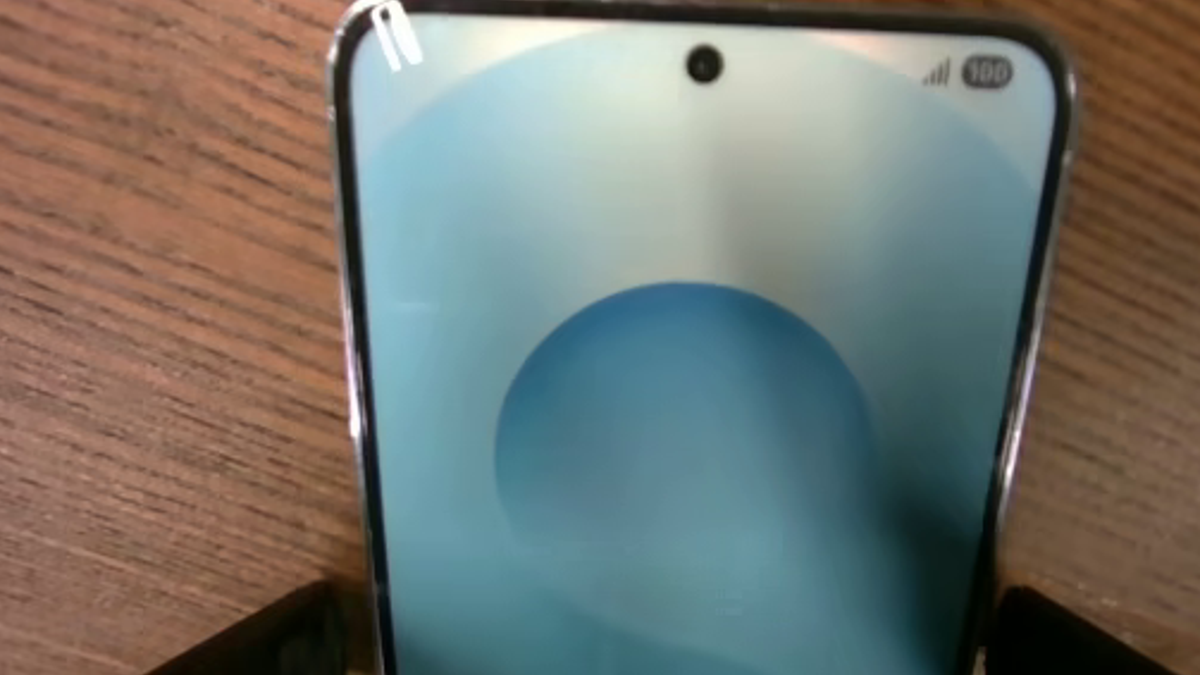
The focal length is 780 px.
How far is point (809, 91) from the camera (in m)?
0.074
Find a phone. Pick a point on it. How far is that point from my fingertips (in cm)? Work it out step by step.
Where the fingertips would meet: pixel (670, 626), depth: about 9.5 cm
Phone: pixel (695, 203), depth: about 7.6 cm
Ahead = object depth - fingertip depth = 7.6 - 9.5 = -1.9 cm
Right of the fingertips: about 0.3 cm
Down from the fingertips: about -4.8 cm
Total distance = sqrt(ahead^2 + right^2 + down^2) = sqrt((-1.9)^2 + 0.3^2 + (-4.8)^2) = 5.2 cm
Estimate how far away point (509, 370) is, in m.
0.081
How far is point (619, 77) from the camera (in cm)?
7.3
